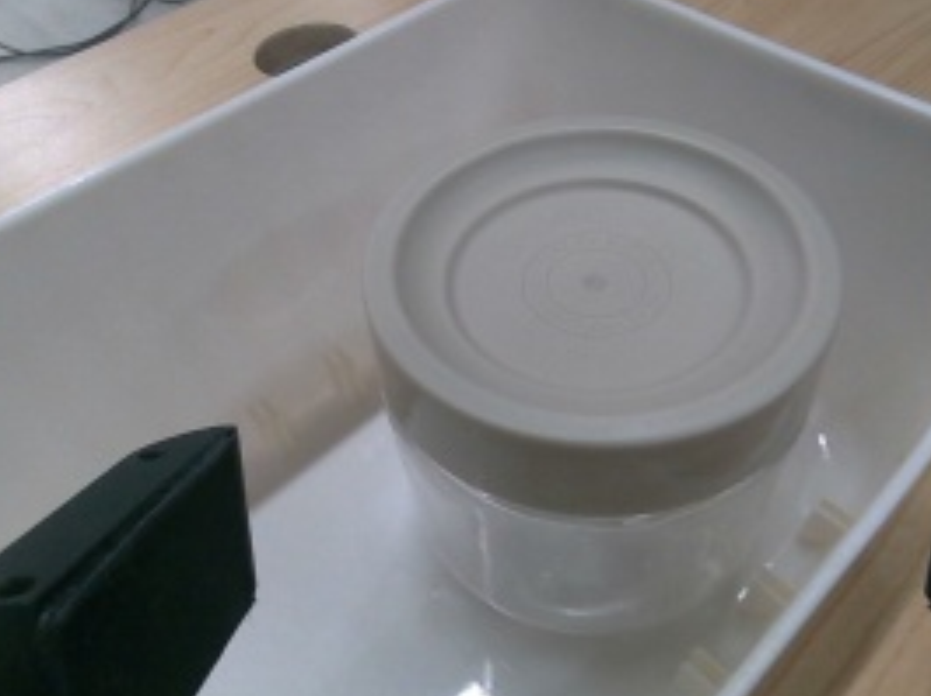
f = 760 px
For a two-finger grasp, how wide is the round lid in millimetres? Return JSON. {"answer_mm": 72}
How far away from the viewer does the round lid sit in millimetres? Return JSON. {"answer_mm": 132}
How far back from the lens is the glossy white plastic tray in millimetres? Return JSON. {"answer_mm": 163}
